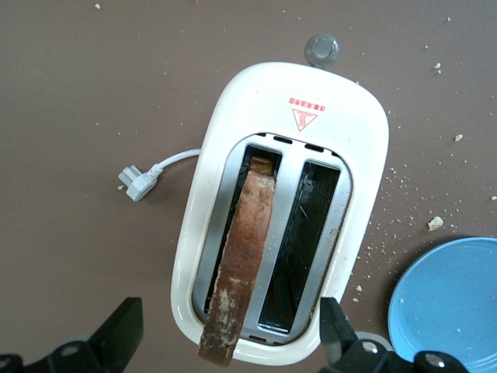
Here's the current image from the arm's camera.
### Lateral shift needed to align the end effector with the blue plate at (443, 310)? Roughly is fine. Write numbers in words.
Right by two hundred fifty-two millimetres.

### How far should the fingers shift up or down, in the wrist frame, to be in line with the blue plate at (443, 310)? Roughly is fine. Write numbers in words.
Down by one hundred eight millimetres.

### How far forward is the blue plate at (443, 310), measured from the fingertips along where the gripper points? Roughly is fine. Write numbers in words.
Two hundred four millimetres.

